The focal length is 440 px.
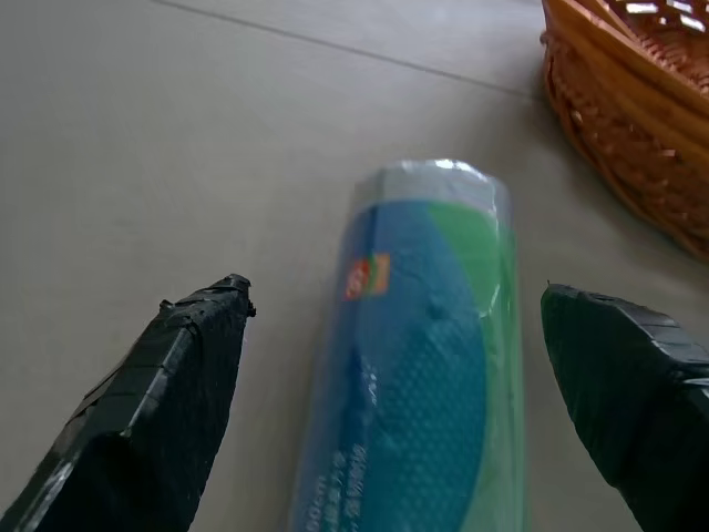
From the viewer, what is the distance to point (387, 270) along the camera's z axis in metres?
0.120

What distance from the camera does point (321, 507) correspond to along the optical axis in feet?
0.315

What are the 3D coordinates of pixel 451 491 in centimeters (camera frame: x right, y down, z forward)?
(2.2, 4.9, 9.4)

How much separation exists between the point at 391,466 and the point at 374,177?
0.088 meters

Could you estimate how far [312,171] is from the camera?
187mm

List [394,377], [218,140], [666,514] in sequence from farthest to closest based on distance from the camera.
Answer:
[218,140], [394,377], [666,514]

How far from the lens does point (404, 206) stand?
13.1cm

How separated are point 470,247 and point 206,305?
75mm

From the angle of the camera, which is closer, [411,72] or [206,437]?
[206,437]

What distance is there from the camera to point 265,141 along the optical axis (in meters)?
0.188

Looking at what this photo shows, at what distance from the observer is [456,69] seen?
0.246 metres

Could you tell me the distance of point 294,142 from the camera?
192 mm

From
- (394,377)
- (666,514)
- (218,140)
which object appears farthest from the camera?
(218,140)

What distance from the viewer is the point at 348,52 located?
0.230 meters

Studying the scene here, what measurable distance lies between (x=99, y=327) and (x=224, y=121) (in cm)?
10.0

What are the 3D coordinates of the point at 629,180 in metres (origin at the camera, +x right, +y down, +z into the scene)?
(0.135, -0.041, 0.208)

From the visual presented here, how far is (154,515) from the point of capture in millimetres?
61

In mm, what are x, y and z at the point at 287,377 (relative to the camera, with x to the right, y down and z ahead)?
(-19, 35, 139)

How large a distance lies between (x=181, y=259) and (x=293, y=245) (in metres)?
0.040

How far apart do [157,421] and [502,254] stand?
0.333ft

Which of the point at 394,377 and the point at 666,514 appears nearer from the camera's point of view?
the point at 666,514

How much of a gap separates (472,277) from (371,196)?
0.042 meters

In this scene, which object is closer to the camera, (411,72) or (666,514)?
(666,514)
